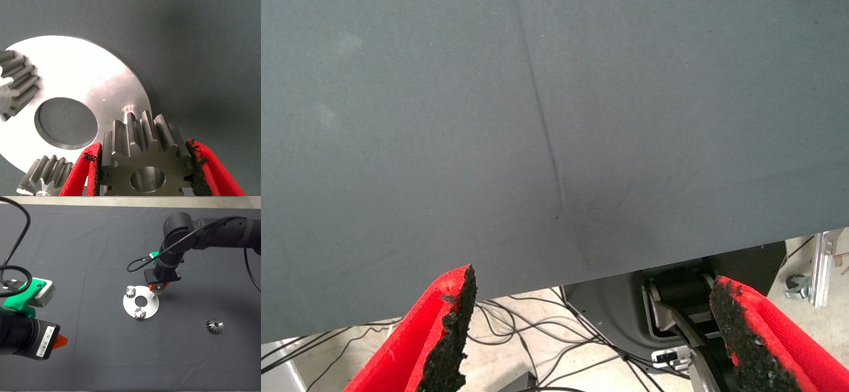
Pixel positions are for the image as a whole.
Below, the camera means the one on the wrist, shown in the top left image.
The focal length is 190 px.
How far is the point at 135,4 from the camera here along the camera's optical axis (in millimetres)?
125

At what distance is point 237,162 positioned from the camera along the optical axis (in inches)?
6.96

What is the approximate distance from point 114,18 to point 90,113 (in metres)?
0.07

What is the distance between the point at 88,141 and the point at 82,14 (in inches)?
4.03

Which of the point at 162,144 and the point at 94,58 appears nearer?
the point at 162,144

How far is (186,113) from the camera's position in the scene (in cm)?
15.6

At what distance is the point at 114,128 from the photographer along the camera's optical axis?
91 millimetres

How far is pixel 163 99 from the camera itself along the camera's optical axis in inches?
5.91

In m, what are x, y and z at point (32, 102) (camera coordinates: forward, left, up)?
(0.145, 0.076, -0.004)

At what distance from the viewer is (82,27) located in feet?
0.42

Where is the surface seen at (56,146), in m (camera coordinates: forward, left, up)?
(0.164, 0.064, -0.042)

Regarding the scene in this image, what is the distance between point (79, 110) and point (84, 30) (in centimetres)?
6.3

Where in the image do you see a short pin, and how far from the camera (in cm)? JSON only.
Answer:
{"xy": [129, 115], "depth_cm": 9.7}

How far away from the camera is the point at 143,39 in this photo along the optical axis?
0.438 ft

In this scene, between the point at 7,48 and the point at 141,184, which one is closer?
the point at 141,184

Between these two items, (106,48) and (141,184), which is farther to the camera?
(106,48)

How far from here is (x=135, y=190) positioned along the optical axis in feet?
0.28

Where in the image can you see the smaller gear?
(147,171)
